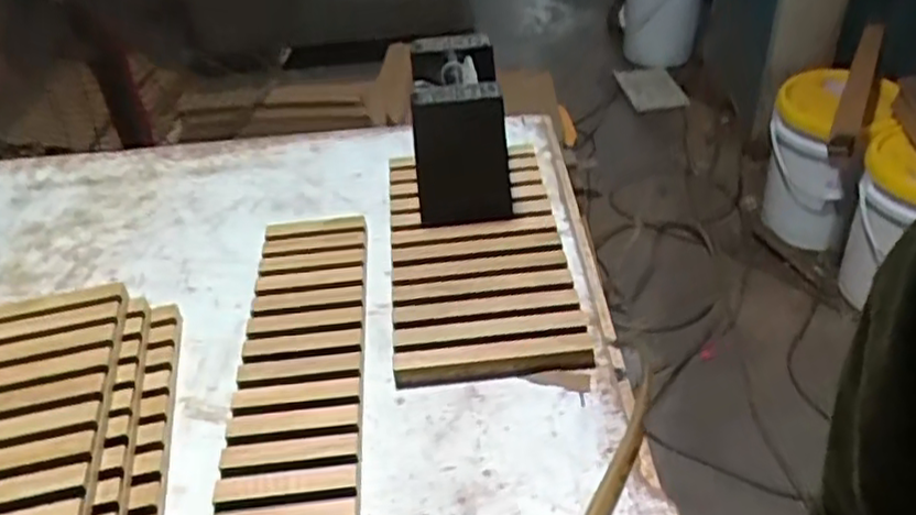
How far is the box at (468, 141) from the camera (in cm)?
87.6
